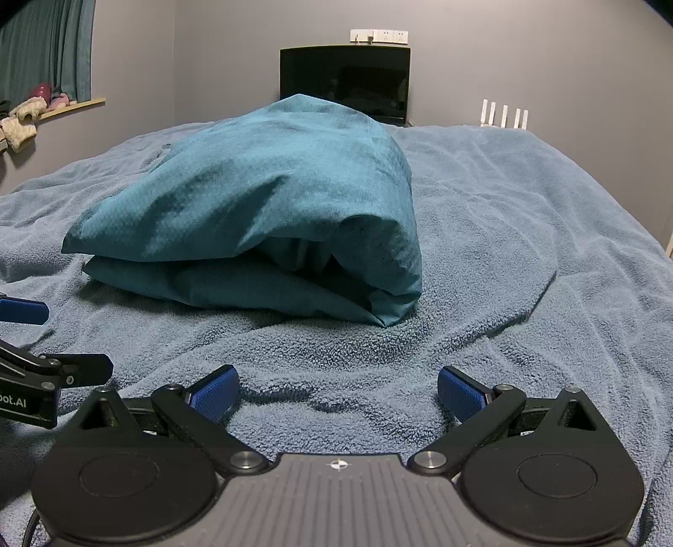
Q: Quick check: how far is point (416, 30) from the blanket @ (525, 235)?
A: About 178 cm, straight-line.
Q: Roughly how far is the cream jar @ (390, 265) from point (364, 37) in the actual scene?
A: This photo doesn't show any cream jar.
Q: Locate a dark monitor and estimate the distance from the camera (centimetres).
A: (345, 82), 158 cm
